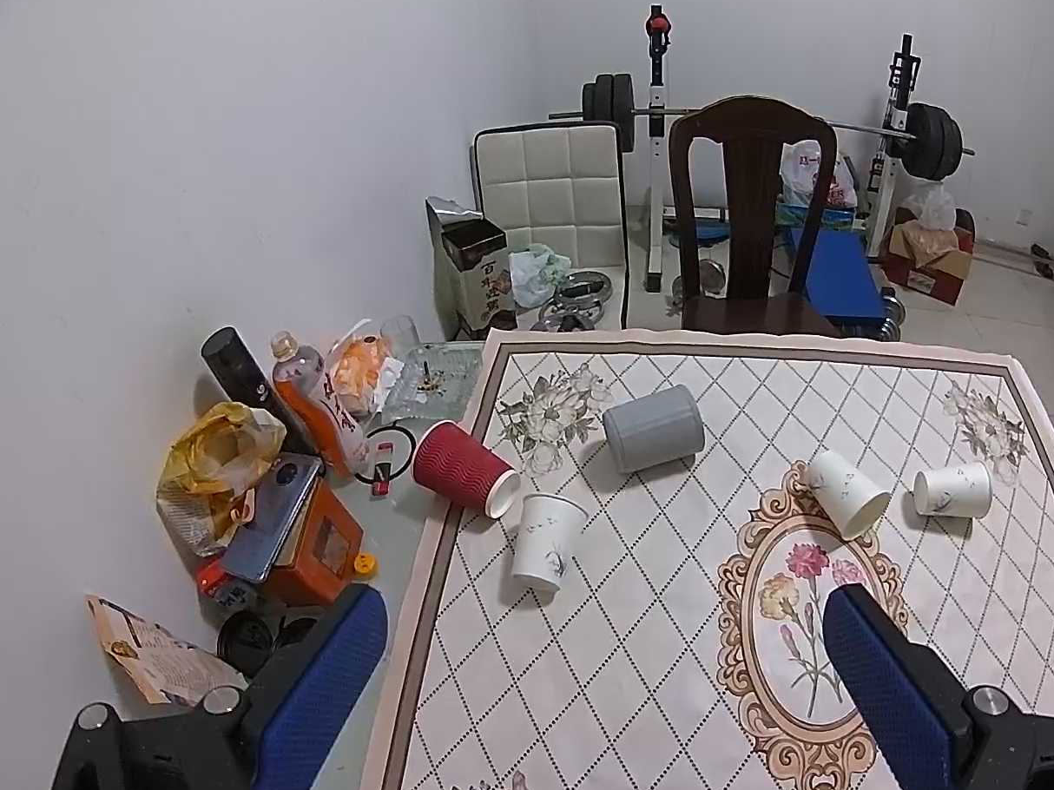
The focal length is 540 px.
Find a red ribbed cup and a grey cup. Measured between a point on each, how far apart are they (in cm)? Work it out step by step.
Red ribbed cup: pixel (455, 463), depth ≈ 59.0 cm
Grey cup: pixel (657, 427), depth ≈ 60.3 cm
Gap across the image ≈ 23.3 cm
Depth gap = 60.3 - 59.0 = 1.3 cm
Distance = sqrt(gap across the image^2 + depth gap^2) = sqrt(23.3^2 + 1.3^2) = 23.3 cm
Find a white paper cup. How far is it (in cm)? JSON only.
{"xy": [850, 498], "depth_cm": 53.3}
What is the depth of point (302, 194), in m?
0.671
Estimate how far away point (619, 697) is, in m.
0.479
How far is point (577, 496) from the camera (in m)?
0.638
